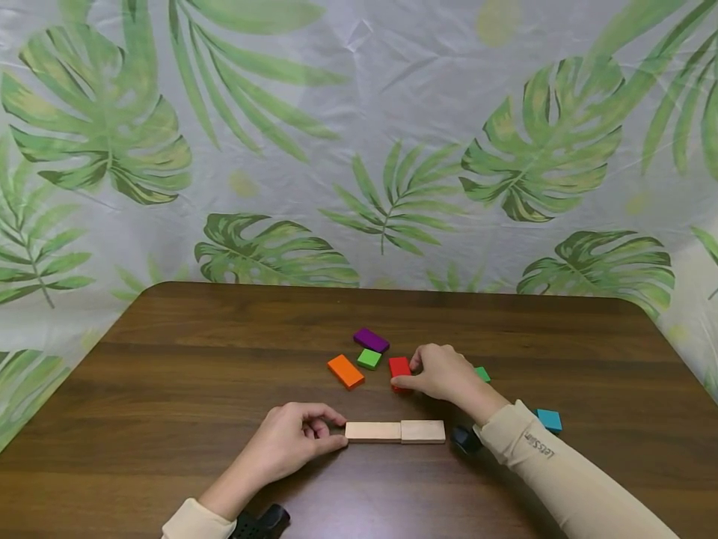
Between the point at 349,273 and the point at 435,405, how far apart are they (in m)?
0.32

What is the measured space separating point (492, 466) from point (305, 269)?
1.521 feet

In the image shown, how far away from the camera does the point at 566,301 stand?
2.393 ft

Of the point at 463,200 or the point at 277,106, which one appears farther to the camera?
the point at 463,200

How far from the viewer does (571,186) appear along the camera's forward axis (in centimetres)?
53.0

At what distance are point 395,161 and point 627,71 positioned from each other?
31.0 cm

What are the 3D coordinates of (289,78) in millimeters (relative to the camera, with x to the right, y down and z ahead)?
(-84, -260, 457)

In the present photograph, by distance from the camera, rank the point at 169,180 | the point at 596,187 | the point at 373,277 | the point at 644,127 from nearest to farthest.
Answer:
the point at 644,127
the point at 596,187
the point at 169,180
the point at 373,277

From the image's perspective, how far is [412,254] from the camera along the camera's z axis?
2.162ft

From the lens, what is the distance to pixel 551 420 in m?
0.48

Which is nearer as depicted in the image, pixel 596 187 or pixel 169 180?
pixel 596 187

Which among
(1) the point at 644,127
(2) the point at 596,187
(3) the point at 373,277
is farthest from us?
(3) the point at 373,277

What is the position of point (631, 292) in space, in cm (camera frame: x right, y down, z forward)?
(55.4, 5.3, 68.4)

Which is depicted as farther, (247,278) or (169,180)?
(247,278)

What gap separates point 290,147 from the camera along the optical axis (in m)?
0.53

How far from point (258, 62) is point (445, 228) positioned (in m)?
0.36

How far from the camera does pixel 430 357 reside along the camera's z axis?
1.605 ft

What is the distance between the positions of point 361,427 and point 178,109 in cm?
54.1

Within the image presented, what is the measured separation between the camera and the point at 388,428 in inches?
19.10

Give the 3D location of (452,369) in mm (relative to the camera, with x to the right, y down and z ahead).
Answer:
(120, 142, 452)

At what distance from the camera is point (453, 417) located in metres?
0.49

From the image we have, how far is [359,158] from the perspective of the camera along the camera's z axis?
521 mm

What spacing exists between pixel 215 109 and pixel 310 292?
0.38 m
